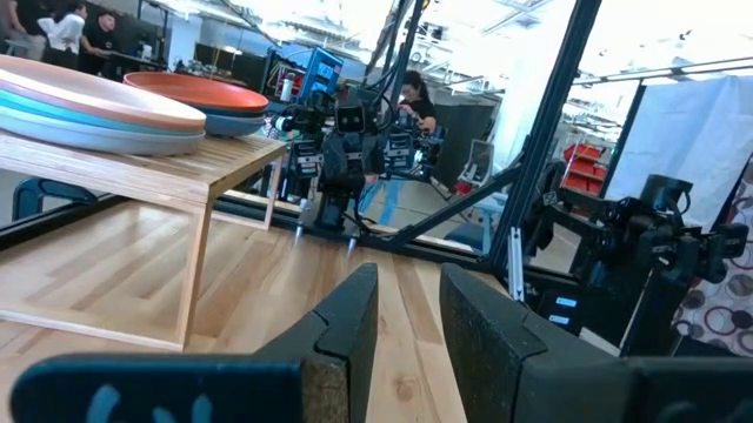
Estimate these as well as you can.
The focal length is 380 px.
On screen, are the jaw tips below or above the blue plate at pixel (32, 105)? Below.
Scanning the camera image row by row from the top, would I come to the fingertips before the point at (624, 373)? Yes.
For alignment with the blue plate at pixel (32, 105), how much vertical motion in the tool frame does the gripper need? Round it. Up 4 centimeters.
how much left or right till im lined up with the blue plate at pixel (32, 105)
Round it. Left 27 centimeters.
